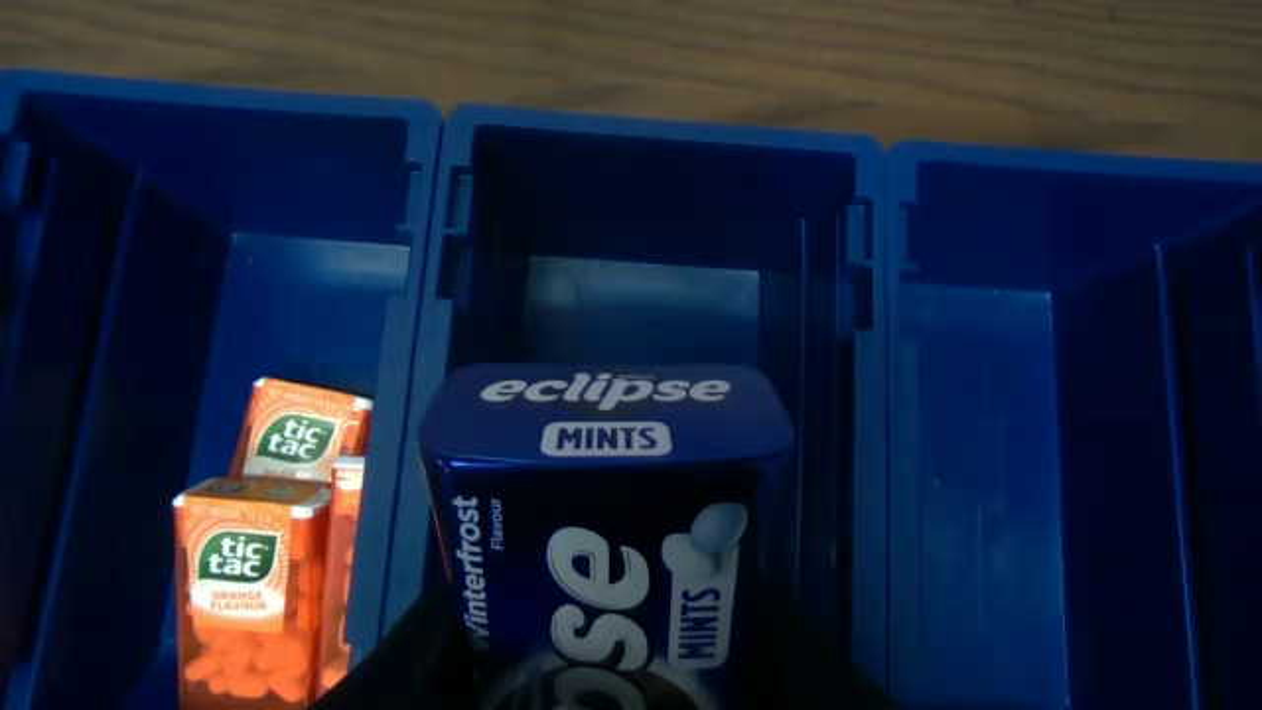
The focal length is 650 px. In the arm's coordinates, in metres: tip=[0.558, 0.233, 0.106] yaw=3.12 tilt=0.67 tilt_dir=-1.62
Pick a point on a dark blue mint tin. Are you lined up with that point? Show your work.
Dark blue mint tin: at (600, 515)
Spot straight below the gripper: (629, 559)
Error right in the image: about -0.004 m
Error up in the image: about 0.009 m
Image right, in the arm's axes = (cos(yaw), sin(yaw)) = (cos(3.12), sin(3.12)) = (-1.000, 0.022)
Image up, in the arm's axes = (-sin(yaw), cos(yaw)) = (-0.022, -1.000)
Move = error right * image right + error up * image up = -0.004 * (-1.000, 0.022) + 0.009 * (-0.022, -1.000) = (0.004, -0.009) m
Goal = tip + move = (0.558, 0.233) + (0.004, -0.009) = (0.562, 0.224) m
Length of the move = sqrt(0.004^2 + (-0.009)^2) = 0.010 m
Lined up (within 0.02 m)? 0.010 < 0.02, so yes
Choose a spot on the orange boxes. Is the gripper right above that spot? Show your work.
Orange boxes: at (267, 533)
Spot straight below the gripper: (629, 559)
Error right in the image: about -0.094 m
Error up in the image: about -0.005 m (measured parallel to the ground, though from here the point appears above the landing spot)
Image right, in the arm's axes = (cos(yaw), sin(yaw)) = (cos(3.12), sin(3.12)) = (-1.000, 0.022)
Image up, in the arm's axes = (-sin(yaw), cos(yaw)) = (-0.022, -1.000)
Move = error right * image right + error up * image up = -0.094 * (-1.000, 0.022) + (-0.005) * (-0.022, -1.000) = (0.094, 0.003) m
Goal = tip + move = (0.558, 0.233) + (0.094, 0.003) = (0.652, 0.236) m
Length of the move = sqrt(0.094^2 + 0.003^2) = 0.094 m
Lined up (within 0.02 m)? 0.094 >= 0.02, so no
